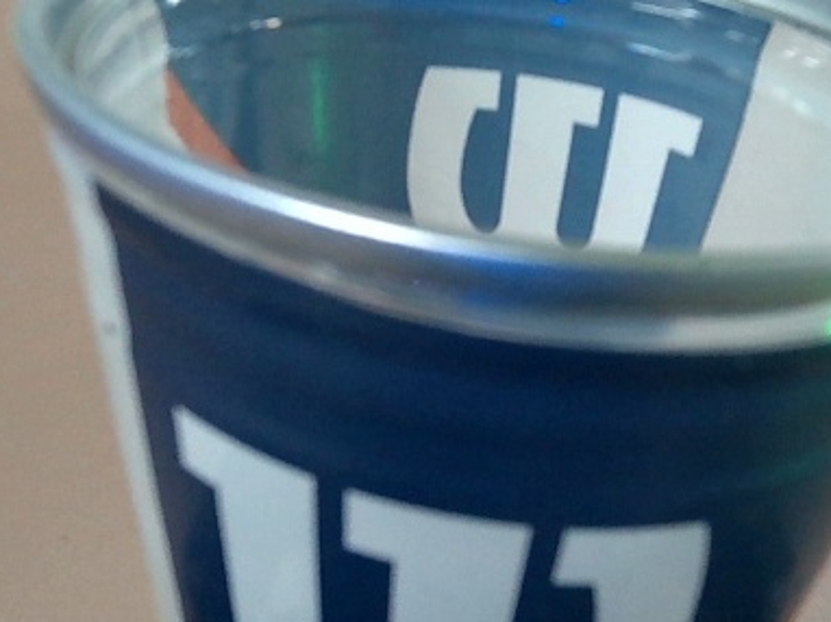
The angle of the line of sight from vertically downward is 47°.
